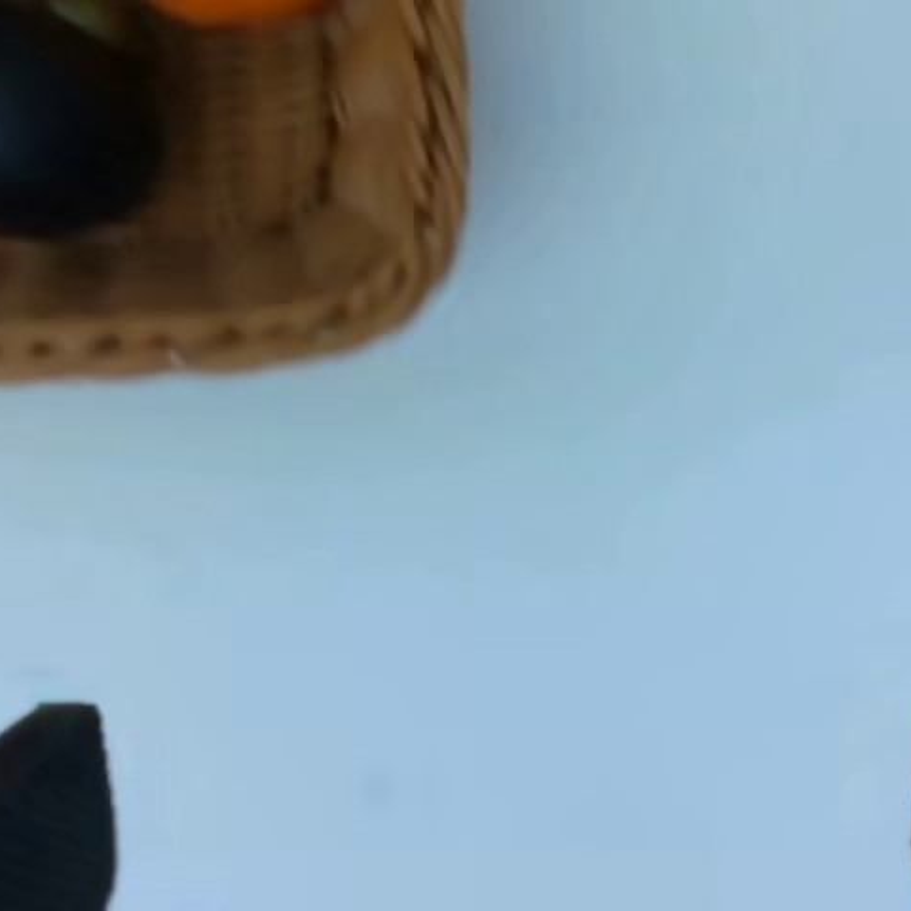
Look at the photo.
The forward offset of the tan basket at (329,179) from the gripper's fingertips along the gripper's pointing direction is 0.211 m.
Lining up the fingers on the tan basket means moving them 0.041 m left and 0.028 m up.
